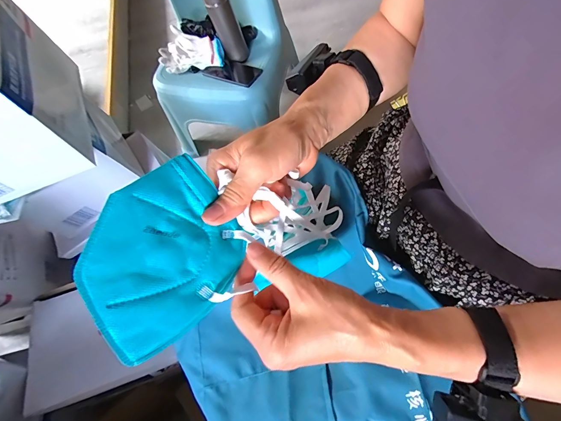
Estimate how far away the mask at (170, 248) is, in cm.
23.0
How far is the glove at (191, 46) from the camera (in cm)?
87.5
